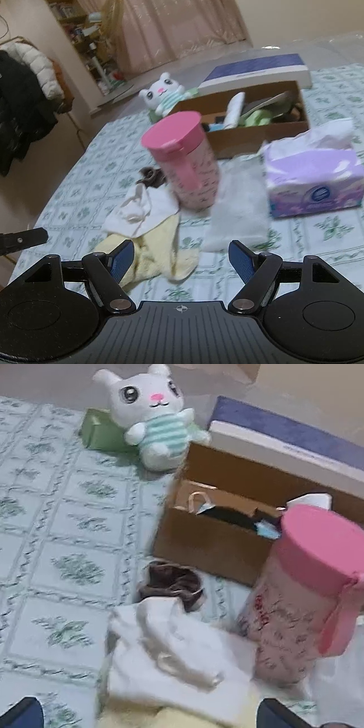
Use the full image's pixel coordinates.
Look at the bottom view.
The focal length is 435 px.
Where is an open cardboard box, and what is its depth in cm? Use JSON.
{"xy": [209, 540], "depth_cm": 44.4}
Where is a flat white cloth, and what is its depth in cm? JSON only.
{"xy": [360, 691], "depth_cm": 38.6}
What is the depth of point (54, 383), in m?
0.874
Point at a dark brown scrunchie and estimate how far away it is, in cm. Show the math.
Pixel: (169, 584)
Edges: (144, 580), (203, 591)
Span in the image = √((203 - 144)² + (591 - 580)²) = 60 px
True span ≈ 5.8 cm
Depth = focal length · true span / span in the image = 435 · 5.8 / 60 = 42.0 cm
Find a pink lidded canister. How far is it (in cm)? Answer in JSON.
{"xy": [314, 598], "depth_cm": 31.8}
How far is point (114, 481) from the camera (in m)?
0.585
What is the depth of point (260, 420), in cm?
78.9
